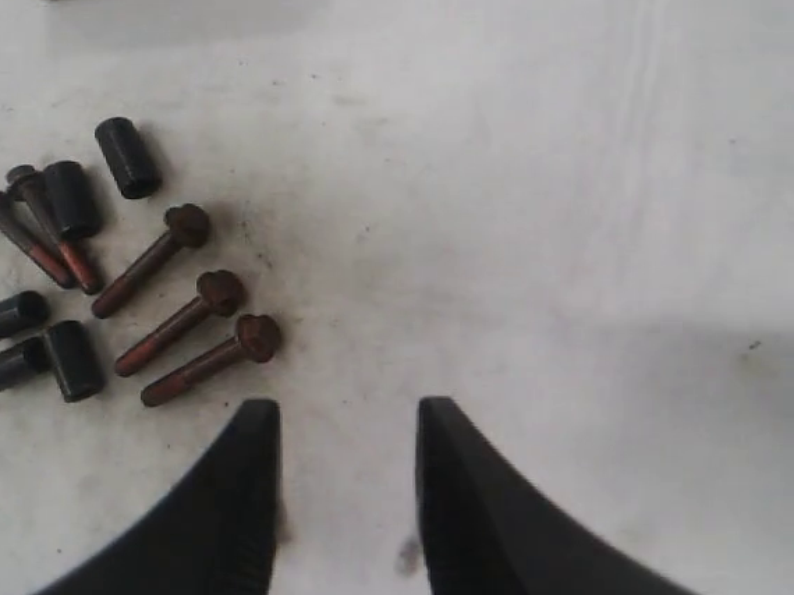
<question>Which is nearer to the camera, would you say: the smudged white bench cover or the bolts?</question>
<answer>The smudged white bench cover.</answer>
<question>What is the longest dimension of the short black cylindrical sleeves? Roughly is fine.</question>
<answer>4 centimetres.</answer>
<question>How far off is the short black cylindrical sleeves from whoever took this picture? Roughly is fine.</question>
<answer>30 centimetres.</answer>
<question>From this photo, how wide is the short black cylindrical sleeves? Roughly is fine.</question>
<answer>2 centimetres.</answer>
